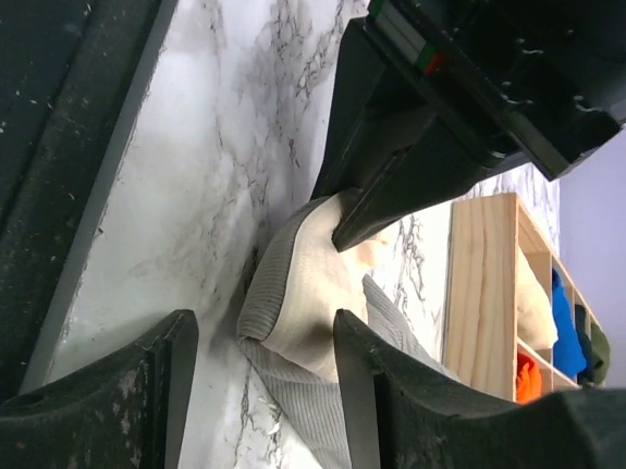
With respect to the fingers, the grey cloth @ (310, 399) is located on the right.
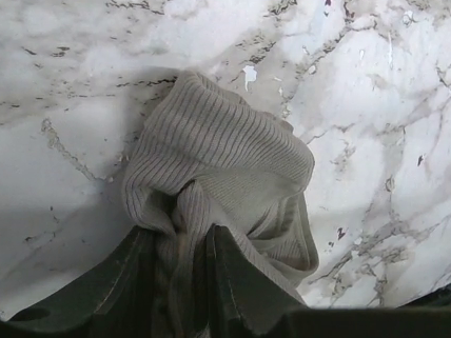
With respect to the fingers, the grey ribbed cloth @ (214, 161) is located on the right.
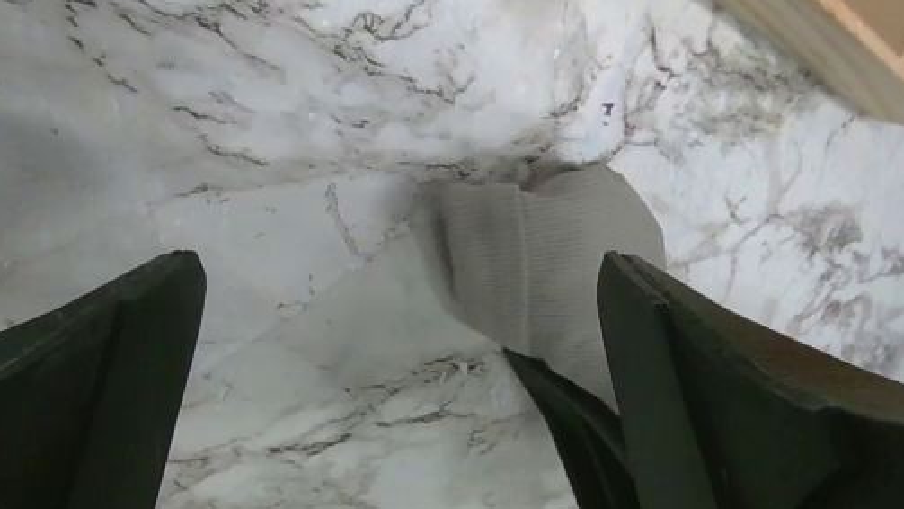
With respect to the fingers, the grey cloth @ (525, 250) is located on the right.
